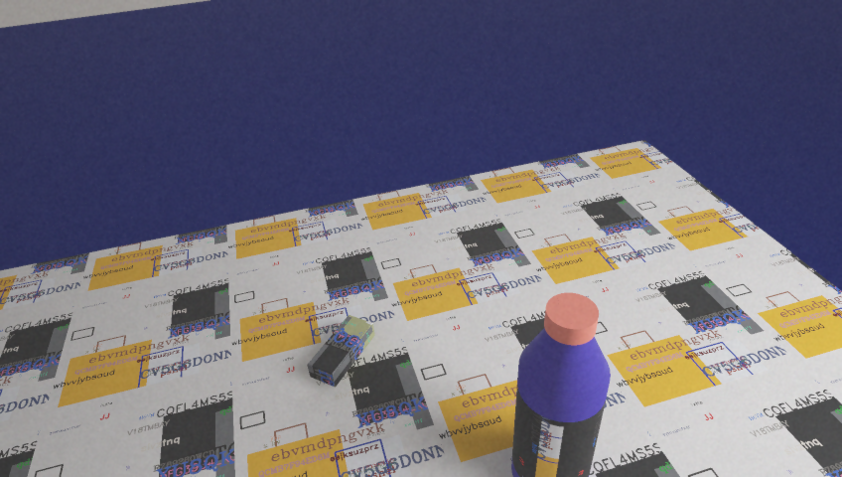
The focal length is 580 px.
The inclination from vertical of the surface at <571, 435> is 0°.
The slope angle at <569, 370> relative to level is 65°.
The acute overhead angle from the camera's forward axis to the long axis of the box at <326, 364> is 30°.
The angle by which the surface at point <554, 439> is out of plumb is 0°.
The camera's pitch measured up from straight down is 53°.
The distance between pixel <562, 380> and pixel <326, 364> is 0.236 meters.
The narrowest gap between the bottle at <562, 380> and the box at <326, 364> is 0.163 meters.
